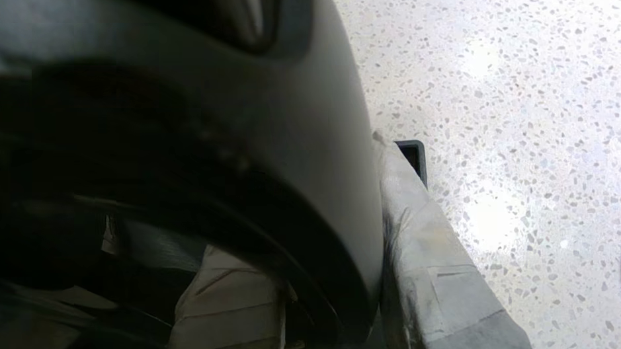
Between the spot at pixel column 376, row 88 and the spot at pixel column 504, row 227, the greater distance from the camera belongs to the spot at pixel column 376, row 88.
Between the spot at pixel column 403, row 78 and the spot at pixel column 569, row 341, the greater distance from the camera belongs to the spot at pixel column 403, row 78.
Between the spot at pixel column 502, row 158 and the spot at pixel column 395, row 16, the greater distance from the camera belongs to the spot at pixel column 395, row 16.
